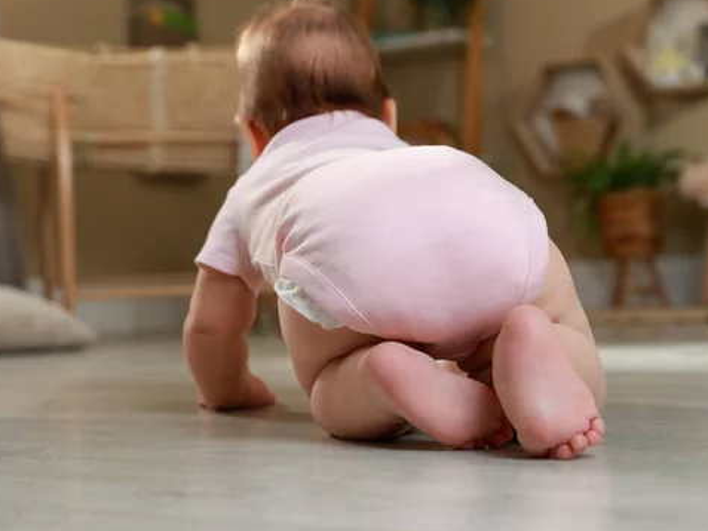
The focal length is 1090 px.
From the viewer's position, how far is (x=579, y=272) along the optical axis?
3.13m

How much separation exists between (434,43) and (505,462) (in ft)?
8.40

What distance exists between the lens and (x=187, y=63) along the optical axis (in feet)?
7.65

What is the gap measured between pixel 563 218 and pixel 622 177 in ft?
1.14

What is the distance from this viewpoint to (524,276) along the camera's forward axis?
0.76 metres

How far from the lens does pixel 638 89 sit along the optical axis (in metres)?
3.05

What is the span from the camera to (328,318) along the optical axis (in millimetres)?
769

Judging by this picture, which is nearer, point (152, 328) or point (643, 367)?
point (643, 367)

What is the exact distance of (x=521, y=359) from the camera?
2.20 ft

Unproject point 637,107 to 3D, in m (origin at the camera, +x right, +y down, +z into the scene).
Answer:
(0.79, -0.44, 3.06)

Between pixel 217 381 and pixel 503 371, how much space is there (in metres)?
0.38

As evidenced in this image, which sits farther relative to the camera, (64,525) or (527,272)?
(527,272)

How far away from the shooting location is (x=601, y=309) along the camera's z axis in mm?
2908

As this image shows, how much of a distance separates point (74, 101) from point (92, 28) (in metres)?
0.53

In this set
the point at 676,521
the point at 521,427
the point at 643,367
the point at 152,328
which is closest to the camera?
the point at 676,521

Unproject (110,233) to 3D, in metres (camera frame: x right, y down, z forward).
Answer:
(-0.63, -0.08, 2.80)

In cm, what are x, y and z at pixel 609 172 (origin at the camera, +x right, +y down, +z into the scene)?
(66, -24, 284)

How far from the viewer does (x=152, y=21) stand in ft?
9.30

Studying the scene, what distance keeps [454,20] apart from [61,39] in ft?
3.82

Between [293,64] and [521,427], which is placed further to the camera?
[293,64]

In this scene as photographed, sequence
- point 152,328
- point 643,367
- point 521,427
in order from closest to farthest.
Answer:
point 521,427 → point 643,367 → point 152,328

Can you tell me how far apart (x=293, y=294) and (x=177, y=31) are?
2262 millimetres

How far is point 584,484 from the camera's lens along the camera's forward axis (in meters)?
0.59
